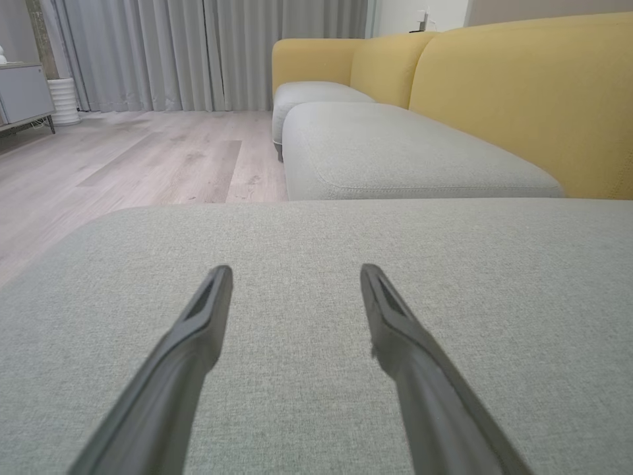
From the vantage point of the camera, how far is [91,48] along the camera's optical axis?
9.816 feet

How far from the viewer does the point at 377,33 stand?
2985 mm

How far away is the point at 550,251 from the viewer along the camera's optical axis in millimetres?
339

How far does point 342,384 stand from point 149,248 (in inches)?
9.83

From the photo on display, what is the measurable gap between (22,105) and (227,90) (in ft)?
6.092

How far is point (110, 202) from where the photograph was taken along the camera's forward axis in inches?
50.99

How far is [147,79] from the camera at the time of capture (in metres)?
3.201

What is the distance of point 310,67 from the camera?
272.7 cm

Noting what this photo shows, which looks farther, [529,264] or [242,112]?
[242,112]

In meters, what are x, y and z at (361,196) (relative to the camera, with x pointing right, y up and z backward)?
(0.085, 0.078, -0.636)

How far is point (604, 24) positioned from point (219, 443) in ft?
3.365

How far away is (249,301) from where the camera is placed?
258mm

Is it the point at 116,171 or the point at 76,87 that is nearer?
the point at 116,171

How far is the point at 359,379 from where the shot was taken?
20.3 centimetres

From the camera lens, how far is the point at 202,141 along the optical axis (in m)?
2.242

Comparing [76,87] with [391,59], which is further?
[76,87]

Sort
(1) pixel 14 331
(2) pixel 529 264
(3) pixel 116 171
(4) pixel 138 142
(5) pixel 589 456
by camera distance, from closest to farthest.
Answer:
(5) pixel 589 456 < (1) pixel 14 331 < (2) pixel 529 264 < (3) pixel 116 171 < (4) pixel 138 142

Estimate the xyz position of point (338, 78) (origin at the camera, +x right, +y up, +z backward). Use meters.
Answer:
(0.177, 1.311, -2.711)

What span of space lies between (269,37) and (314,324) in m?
3.660

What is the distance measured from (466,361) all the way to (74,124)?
3428 mm

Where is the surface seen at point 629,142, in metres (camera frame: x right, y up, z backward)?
(0.607, 0.184, -0.642)

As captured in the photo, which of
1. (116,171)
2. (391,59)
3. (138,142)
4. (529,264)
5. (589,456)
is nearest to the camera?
(589,456)

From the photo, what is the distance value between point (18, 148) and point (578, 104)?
283.8 centimetres
